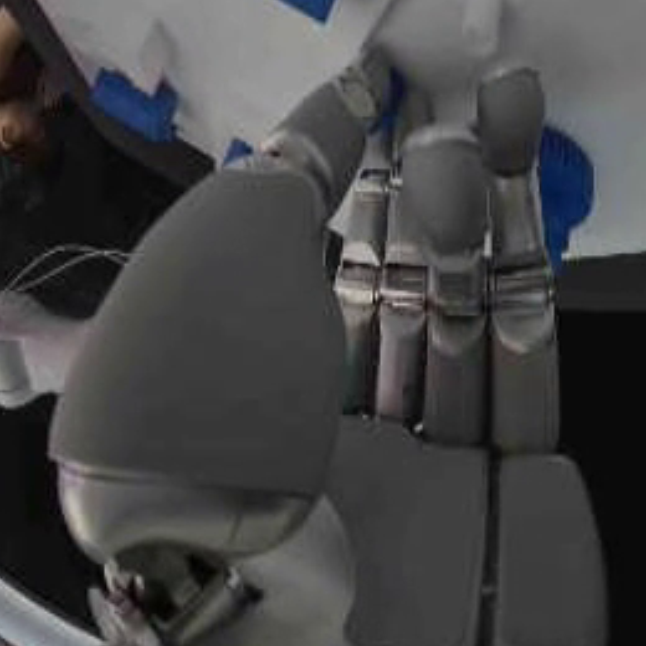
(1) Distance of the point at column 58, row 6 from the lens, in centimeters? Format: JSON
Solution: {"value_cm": 11.7}
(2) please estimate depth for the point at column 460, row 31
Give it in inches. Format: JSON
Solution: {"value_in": 3.0}
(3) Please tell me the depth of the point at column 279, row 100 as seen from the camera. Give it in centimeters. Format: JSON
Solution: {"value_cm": 14.9}
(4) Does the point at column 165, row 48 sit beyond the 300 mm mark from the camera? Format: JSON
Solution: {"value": false}
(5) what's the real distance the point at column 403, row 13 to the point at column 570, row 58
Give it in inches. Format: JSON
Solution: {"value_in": 2.0}
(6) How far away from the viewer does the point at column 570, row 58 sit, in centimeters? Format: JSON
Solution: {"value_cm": 6.6}
